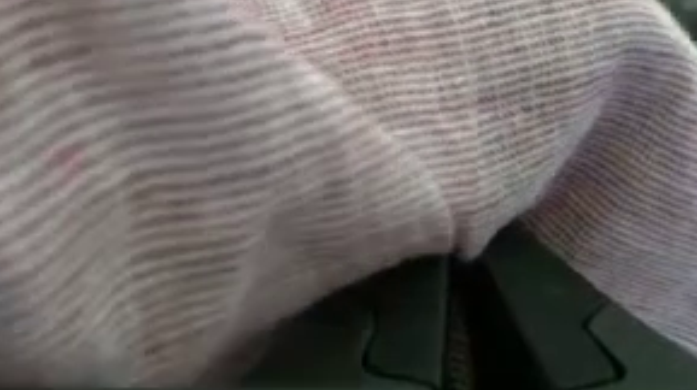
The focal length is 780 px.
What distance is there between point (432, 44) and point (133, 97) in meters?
0.033

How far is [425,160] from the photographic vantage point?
8.3 centimetres

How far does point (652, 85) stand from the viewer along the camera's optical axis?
96 mm

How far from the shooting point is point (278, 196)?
0.076m

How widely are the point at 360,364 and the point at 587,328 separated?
0.81 inches

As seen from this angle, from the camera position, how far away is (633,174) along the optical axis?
0.099m

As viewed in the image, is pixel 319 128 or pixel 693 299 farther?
pixel 693 299

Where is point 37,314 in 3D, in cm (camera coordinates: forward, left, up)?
(6.7, 2.6, -1.0)

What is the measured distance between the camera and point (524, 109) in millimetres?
88

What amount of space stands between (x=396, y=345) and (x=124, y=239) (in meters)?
0.027

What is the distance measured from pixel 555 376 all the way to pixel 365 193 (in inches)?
1.05

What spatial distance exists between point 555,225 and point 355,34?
1.49 inches

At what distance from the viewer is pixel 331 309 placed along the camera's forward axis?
0.074 metres

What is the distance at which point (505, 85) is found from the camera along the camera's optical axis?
0.087 metres

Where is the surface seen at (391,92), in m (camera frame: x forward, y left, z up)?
(0.083, -0.005, 0.011)

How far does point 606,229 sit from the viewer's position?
10.1 cm

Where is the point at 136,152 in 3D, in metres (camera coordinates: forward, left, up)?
(0.073, 0.020, 0.004)

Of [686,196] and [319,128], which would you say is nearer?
[319,128]

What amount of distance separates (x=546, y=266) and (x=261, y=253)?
29 millimetres

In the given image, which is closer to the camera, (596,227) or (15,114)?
(15,114)

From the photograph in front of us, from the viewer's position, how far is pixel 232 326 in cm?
8.0
